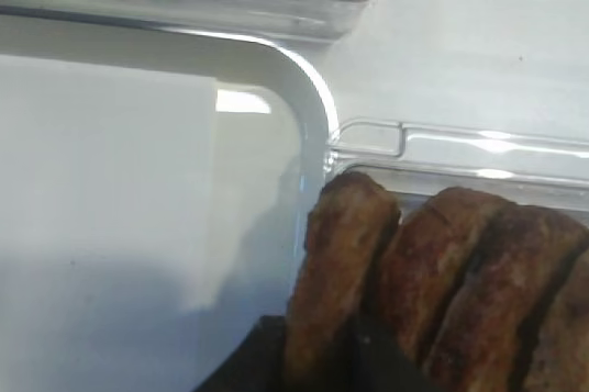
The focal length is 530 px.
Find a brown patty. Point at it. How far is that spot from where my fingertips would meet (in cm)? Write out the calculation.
Where the fingertips would meet: at (317, 356), depth ≈ 12.2 cm
Brown patty: at (418, 277), depth ≈ 12.9 cm
Ahead = object depth - fingertip depth = 12.9 - 12.2 = 0.7 cm
Right of the fingertips ≈ 2.4 cm
Down from the fingertips ≈ -1.8 cm
Distance = √(ahead² + right² + down²) = √(0.7² + 2.4² + (-1.8)²) = 3.1 cm
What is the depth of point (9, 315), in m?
0.193
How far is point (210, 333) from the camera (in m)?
0.195
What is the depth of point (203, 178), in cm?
19.0
